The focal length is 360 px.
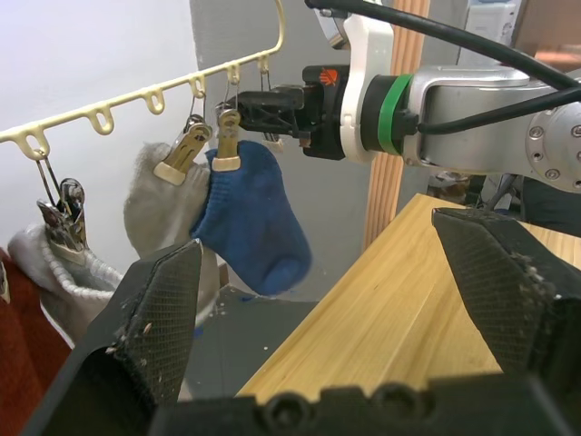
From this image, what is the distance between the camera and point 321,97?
21.7cm

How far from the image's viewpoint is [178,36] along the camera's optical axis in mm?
949

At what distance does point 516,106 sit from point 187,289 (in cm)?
15.5

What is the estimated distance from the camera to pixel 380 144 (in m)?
0.207

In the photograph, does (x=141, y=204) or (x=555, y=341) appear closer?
(x=555, y=341)

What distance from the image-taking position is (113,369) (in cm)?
6.2

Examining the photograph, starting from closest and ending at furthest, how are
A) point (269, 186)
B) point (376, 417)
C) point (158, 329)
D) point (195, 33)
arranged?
point (376, 417) < point (158, 329) < point (269, 186) < point (195, 33)

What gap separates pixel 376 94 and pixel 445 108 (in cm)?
3.8

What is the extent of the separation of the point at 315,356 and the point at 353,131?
0.225 metres

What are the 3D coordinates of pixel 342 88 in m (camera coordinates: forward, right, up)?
(0.210, 0.031, 0.075)

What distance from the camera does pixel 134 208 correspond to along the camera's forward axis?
0.236 m

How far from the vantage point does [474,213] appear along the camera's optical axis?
0.093m

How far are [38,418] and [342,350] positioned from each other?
31.8 cm

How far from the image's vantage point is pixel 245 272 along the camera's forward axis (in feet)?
0.984

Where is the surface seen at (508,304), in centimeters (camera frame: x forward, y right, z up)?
(7.1, 4.4, -1.8)

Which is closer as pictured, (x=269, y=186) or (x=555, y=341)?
(x=555, y=341)

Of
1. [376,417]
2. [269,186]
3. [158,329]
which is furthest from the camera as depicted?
[269,186]

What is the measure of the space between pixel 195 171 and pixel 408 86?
0.145 meters

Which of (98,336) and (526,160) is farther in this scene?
(526,160)

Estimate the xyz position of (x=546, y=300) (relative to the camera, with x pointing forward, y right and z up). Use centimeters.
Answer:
(6.2, 4.4, -1.4)

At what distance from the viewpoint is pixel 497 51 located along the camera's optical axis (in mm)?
149

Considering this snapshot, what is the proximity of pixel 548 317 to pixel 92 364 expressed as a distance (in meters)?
0.079

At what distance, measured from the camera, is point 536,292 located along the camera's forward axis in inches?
2.49
